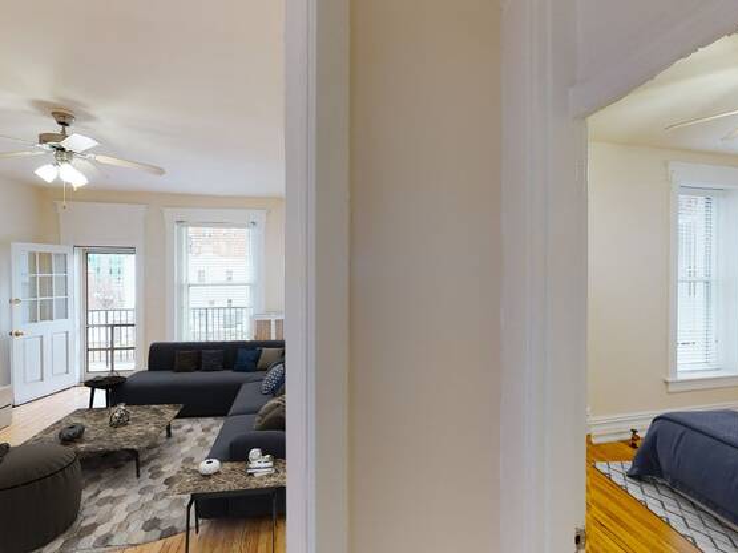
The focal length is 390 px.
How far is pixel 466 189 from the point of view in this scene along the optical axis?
785 millimetres

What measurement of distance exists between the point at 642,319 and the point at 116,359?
21.3 feet

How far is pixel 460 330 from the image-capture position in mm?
787

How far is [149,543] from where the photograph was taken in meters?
2.23

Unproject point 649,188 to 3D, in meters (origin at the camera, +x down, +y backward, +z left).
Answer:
(-0.78, -3.40, -2.48)

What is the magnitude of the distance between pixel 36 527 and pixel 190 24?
266cm

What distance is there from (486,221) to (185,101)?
8.20 feet

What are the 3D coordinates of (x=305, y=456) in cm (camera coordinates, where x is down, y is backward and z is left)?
(32, -71, 11)

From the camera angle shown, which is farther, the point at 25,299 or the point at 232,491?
the point at 25,299

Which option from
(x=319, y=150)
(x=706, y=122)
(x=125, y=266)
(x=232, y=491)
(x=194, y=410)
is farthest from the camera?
(x=125, y=266)

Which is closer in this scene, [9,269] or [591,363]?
[591,363]

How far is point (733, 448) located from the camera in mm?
2130

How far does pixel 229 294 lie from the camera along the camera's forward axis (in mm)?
5698

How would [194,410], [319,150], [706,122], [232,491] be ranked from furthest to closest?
[194,410]
[706,122]
[232,491]
[319,150]

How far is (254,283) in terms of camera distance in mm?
5719

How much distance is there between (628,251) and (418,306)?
133 inches

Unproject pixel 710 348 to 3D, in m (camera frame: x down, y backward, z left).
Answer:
(0.71, -3.76, -3.35)

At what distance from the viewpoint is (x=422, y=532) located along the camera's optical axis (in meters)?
0.76

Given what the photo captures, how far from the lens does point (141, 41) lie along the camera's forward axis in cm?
192

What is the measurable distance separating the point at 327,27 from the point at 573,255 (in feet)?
1.97

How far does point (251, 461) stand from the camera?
2.23 meters

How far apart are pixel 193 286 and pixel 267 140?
3.09 metres

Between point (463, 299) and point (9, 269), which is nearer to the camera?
point (463, 299)
